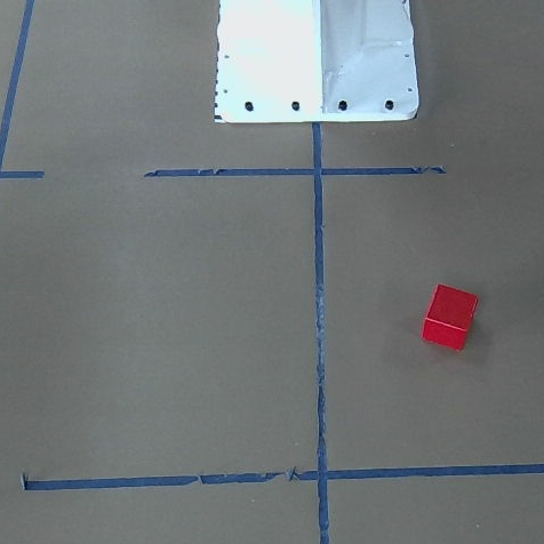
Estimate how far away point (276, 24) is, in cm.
98.6
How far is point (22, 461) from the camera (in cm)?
82.6
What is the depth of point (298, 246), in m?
0.955
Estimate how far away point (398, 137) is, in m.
1.025
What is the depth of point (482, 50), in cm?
109.6
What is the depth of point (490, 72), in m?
1.079
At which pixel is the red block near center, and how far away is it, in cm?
(449, 318), 86.3 cm
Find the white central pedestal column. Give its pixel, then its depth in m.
(296, 41), 0.996 m
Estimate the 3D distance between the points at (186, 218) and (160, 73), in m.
0.240
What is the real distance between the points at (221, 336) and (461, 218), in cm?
33.0
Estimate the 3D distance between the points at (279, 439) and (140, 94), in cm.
51.8
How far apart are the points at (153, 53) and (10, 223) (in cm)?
31.1
